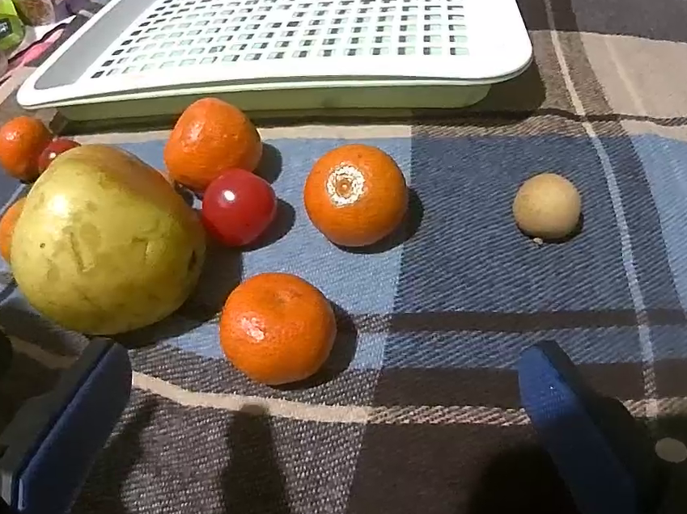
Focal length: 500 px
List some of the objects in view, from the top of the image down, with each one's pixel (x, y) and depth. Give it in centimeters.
1. red cherry tomato: [238, 205]; 19.4 cm
2. small beige longan: [547, 206]; 17.2 cm
3. yellow green pear: [103, 243]; 15.0 cm

